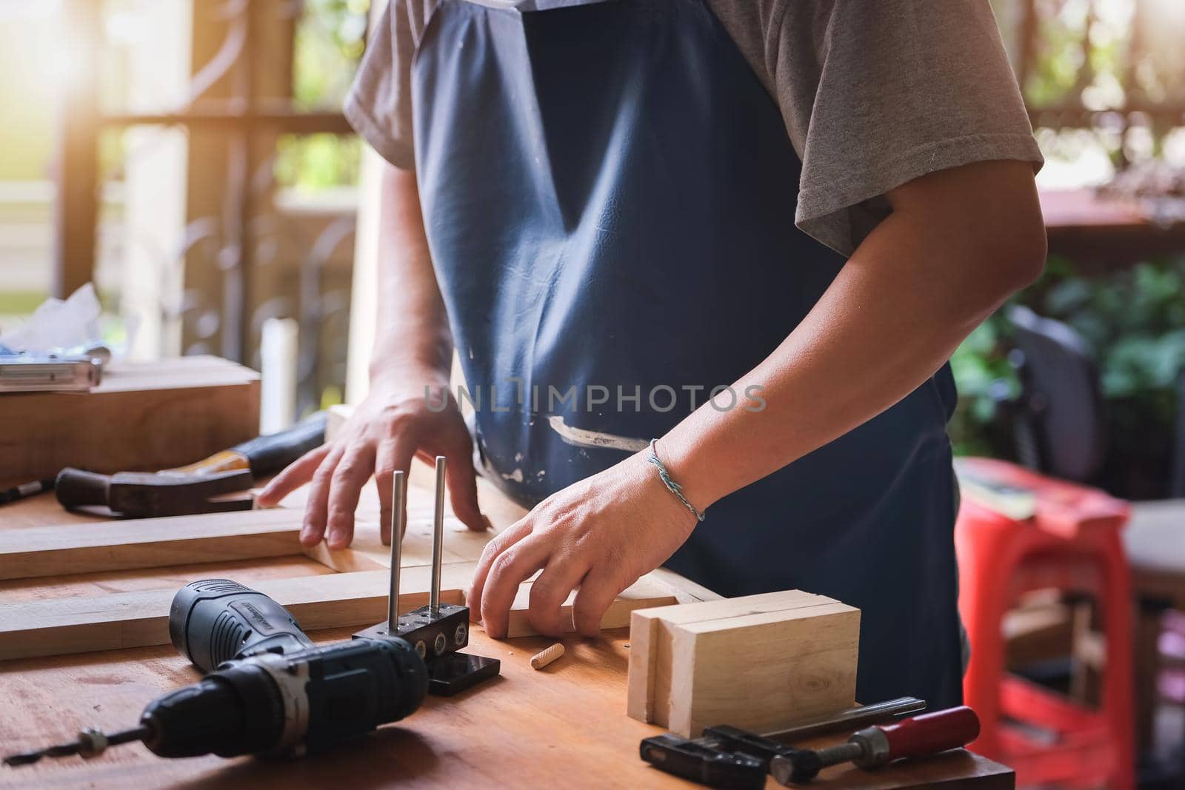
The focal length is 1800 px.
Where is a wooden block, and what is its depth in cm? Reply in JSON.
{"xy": [743, 661], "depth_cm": 104.4}
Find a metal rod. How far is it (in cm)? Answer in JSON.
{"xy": [396, 547], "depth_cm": 110.1}
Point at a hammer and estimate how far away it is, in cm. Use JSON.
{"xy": [192, 479], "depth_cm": 147.9}
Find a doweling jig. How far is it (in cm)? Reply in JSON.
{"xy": [438, 616], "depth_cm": 113.0}
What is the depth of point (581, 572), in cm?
116.8
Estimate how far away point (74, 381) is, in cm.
158.0
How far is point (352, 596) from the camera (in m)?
1.202
